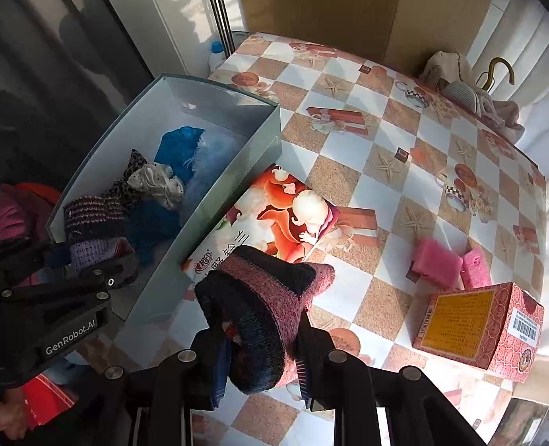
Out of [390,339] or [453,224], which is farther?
[453,224]

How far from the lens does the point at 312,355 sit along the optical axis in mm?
80

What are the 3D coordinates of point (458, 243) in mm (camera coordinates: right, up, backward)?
(275, -23, -289)

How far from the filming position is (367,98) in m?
0.37

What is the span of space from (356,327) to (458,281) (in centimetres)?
17.2

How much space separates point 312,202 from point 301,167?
0.10 m

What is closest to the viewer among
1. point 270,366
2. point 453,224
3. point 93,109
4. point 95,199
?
point 270,366

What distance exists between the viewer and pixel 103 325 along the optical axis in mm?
93

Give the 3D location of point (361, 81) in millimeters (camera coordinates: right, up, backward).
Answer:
(164, 268, -386)

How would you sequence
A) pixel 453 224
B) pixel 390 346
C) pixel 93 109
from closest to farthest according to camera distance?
pixel 390 346 → pixel 453 224 → pixel 93 109

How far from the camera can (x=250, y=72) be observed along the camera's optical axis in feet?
1.34

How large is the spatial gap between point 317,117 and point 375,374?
0.37 metres

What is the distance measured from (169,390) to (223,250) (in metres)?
0.18

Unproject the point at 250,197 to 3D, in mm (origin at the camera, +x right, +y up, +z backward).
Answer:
(-25, 27, -254)

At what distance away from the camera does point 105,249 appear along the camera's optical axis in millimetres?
142

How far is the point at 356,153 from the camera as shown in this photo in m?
0.34

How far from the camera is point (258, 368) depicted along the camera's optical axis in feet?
0.28

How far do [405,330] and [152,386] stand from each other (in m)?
0.30

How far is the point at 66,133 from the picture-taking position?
2.470ft

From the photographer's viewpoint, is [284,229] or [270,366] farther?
[284,229]

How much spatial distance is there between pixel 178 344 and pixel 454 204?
1.468ft

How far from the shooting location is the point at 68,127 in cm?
74.8

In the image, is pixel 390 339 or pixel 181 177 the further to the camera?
pixel 181 177
